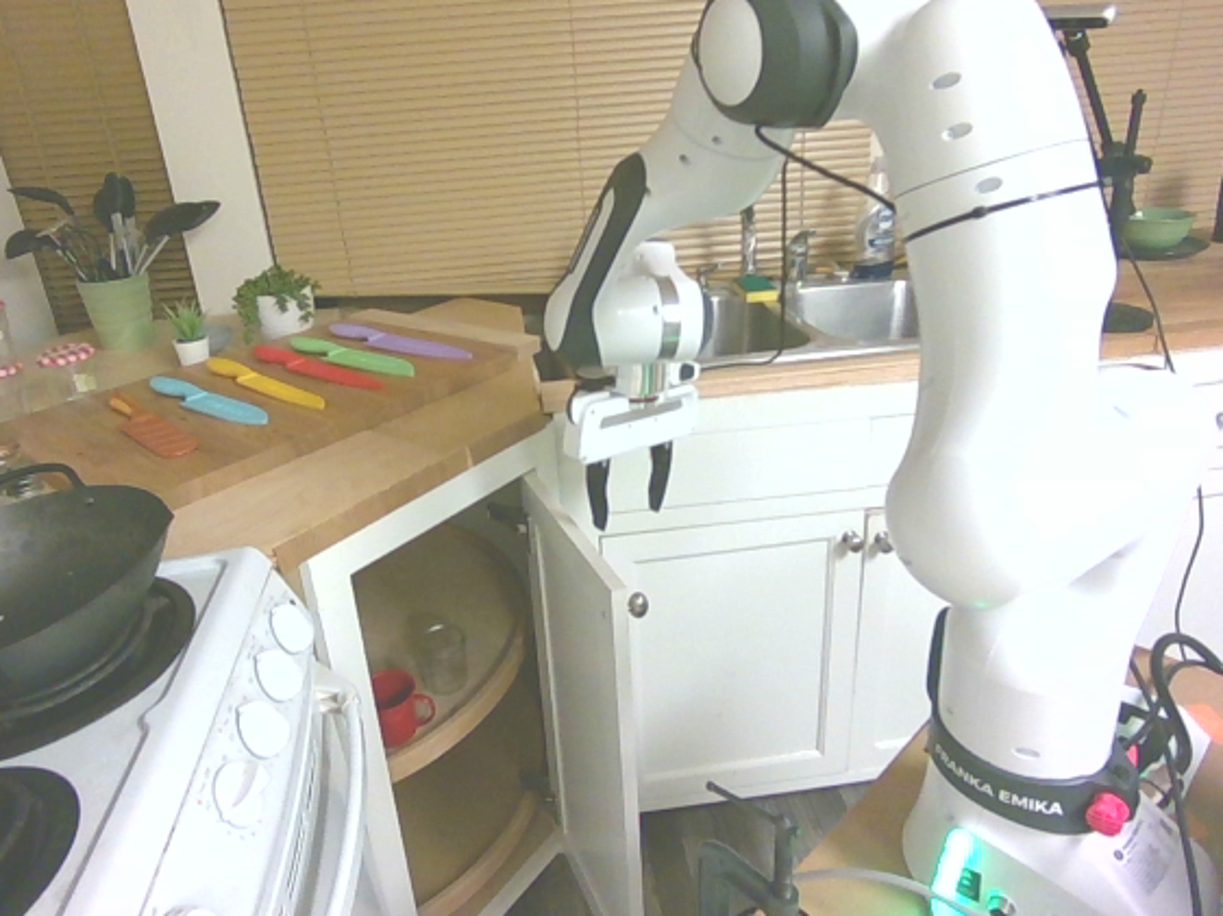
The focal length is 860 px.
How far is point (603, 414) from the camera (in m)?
1.02
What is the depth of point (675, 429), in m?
1.10
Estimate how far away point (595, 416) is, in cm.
100.6
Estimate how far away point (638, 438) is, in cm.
106.0
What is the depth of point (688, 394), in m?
1.09
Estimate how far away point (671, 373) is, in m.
1.04
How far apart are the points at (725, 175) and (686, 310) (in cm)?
20.1
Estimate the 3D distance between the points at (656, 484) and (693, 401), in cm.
11.7
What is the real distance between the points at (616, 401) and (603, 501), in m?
0.13
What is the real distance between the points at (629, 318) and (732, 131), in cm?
24.8
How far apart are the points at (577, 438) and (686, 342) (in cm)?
17.8
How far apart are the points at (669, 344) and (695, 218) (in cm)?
17.2
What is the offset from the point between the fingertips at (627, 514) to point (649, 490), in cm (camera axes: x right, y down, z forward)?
3.0, -2.9, 1.9
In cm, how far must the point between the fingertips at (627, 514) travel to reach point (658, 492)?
4.9
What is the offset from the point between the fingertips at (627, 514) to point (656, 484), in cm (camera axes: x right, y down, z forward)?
3.7, -3.9, 0.7
